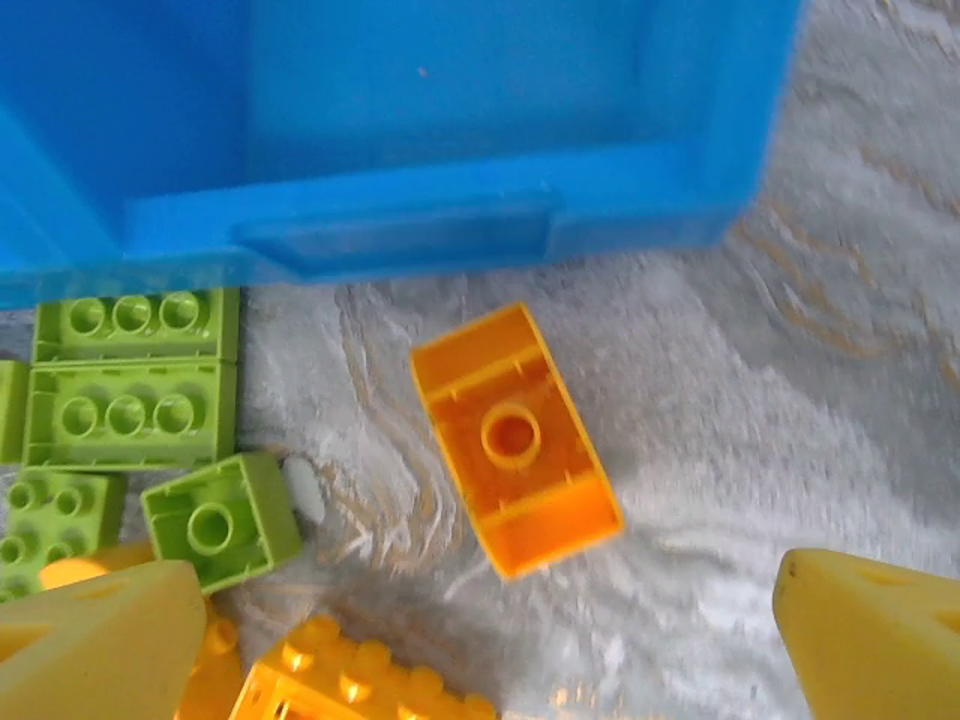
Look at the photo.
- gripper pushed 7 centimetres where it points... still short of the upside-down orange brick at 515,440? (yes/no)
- no
